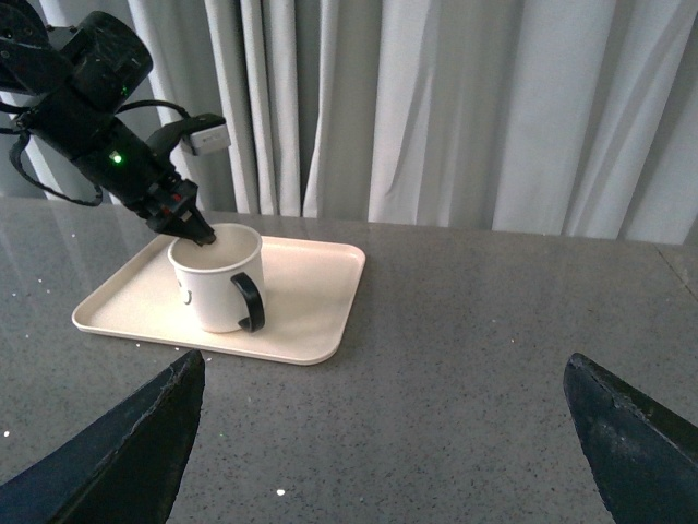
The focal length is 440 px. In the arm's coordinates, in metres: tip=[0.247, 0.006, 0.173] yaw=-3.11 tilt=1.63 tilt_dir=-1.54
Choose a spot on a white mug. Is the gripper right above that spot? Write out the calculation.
White mug: pixel (219, 273)
Going straight down, the gripper lands: below the picture
Offset right in the picture ≈ -0.135 m
Offset up in the picture ≈ 0.288 m
Picture right, in the arm's axes = (cos(yaw), sin(yaw)) = (cos(-3.11), sin(-3.11)) = (-1.000, -0.032)
Picture up, in the arm's axes = (-sin(yaw), cos(yaw)) = (0.032, -1.000)
Move = offset right * picture right + offset up * picture up = -0.135 * (-1.000, -0.032) + 0.288 * (0.032, -1.000) = (0.144, -0.284) m
Goal = tip + move = (0.247, 0.006) + (0.144, -0.284) = (0.391, -0.278) m
Length of the move = sqrt(0.144^2 + (-0.284)^2) = 0.318 m
Lined up (within 0.02 m)? 0.318 >= 0.02, so no
